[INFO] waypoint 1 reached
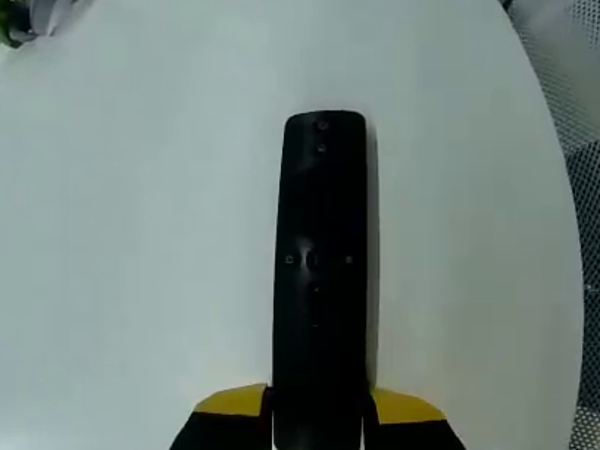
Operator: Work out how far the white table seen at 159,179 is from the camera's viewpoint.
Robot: 16.6 cm
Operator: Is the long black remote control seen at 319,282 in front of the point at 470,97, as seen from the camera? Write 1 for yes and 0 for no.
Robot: 1
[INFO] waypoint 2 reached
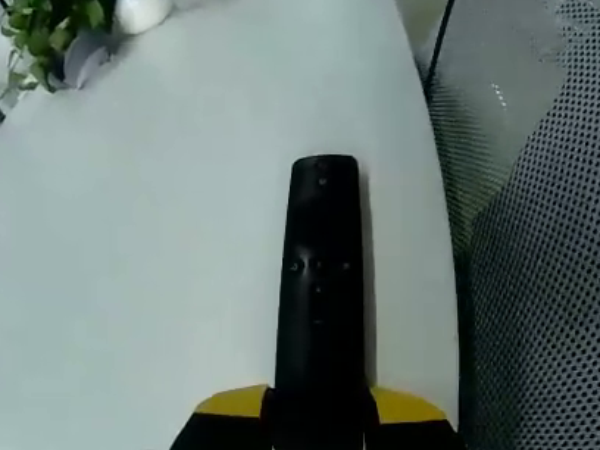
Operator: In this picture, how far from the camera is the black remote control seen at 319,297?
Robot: 11.8 cm
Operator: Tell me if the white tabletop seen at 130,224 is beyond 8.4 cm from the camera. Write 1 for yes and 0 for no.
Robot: 1
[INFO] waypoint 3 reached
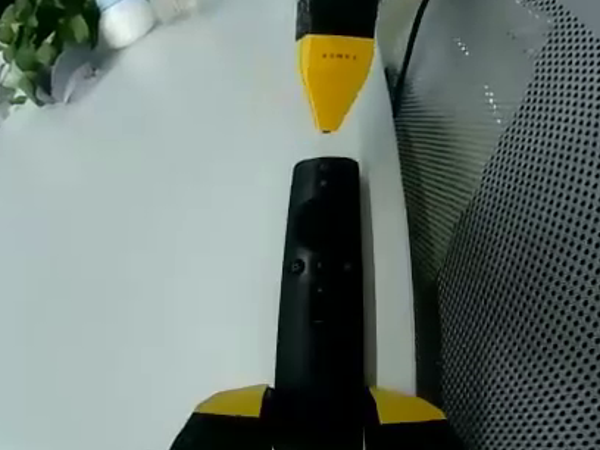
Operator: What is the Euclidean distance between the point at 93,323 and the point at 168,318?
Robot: 6.9 cm
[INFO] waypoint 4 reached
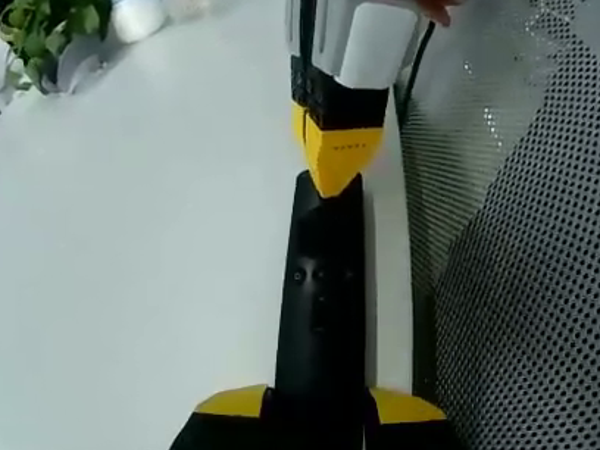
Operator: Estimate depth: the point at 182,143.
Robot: 23.9 cm
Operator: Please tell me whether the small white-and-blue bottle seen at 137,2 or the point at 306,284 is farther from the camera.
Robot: the small white-and-blue bottle seen at 137,2
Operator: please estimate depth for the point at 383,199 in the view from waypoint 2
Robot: 16.7 cm
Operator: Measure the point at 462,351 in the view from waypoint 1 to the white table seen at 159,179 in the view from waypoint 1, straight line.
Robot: 18.2 cm
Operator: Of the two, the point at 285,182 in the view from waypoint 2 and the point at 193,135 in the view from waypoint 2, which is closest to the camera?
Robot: the point at 285,182 in the view from waypoint 2
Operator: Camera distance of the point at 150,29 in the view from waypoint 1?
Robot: 20.4 cm
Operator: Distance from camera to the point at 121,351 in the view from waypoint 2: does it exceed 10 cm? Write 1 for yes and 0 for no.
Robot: 1
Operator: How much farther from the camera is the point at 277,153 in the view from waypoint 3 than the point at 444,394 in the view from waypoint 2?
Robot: 9.6 cm
